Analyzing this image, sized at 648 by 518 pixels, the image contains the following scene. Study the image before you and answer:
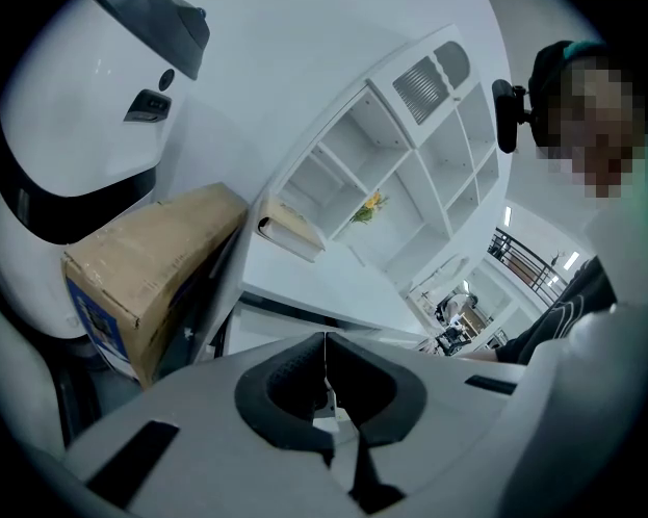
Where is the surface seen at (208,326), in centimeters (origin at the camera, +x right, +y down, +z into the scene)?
(-26.8, 15.6, 30.1)

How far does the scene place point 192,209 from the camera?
1.104ft

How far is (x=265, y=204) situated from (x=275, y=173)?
340 millimetres

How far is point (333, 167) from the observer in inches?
26.01

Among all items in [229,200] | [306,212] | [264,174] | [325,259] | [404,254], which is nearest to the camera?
[325,259]

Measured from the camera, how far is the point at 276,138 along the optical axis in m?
0.56

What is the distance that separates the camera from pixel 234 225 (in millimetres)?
502

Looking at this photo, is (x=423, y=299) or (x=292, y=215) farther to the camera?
(x=423, y=299)

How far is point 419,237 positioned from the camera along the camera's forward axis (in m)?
1.09

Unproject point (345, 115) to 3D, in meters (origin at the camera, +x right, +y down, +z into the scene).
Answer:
(0.095, -0.631, 0.545)

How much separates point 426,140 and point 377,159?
1.454ft

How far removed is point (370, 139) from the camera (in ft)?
2.06

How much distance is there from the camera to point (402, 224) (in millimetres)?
1029

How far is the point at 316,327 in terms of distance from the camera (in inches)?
16.34

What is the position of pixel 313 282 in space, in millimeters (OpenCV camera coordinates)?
(-21, 48, 317)

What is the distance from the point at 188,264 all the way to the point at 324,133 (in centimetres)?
50.7

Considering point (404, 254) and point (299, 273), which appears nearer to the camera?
point (299, 273)

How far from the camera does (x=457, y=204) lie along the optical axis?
89.6cm

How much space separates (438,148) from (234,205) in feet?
3.78

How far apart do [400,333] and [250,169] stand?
0.91 metres

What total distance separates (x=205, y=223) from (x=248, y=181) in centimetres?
39.0

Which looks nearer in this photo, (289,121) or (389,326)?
(389,326)

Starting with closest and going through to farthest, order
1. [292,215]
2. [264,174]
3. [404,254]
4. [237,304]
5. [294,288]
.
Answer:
[294,288], [237,304], [292,215], [264,174], [404,254]
